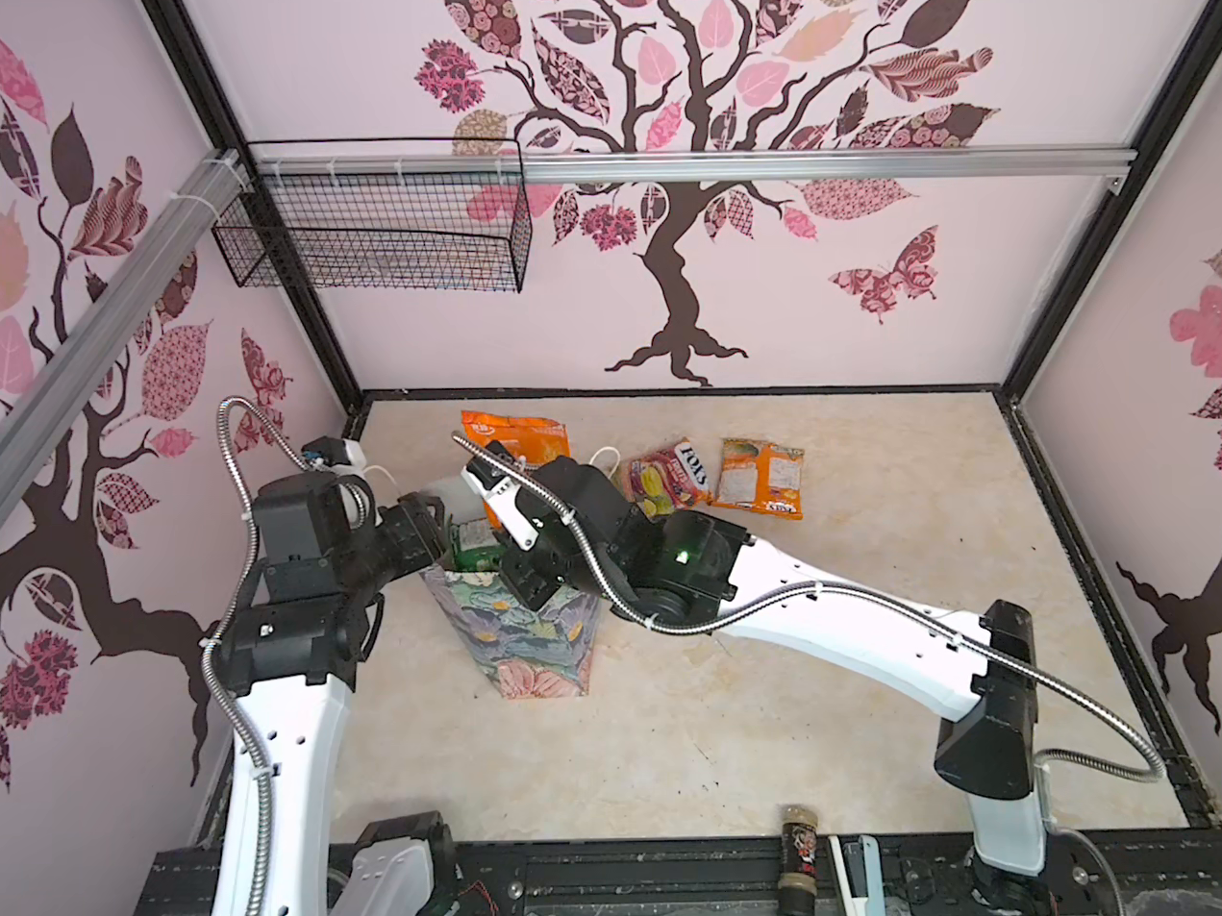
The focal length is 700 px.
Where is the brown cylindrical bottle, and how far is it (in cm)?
(797, 884), 73.3 cm
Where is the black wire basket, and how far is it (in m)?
(348, 210), 0.961 m
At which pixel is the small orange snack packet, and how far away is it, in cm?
(769, 478), 108.0 cm
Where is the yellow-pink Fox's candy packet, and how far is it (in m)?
(666, 480), 1.064 m
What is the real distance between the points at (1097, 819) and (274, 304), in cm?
127.2
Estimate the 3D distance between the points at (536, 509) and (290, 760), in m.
0.218
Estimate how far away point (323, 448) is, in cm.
63.1
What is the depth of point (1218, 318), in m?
0.836
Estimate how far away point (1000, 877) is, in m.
0.654
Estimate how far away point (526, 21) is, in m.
0.813
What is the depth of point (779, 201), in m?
1.021
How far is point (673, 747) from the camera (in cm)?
85.4
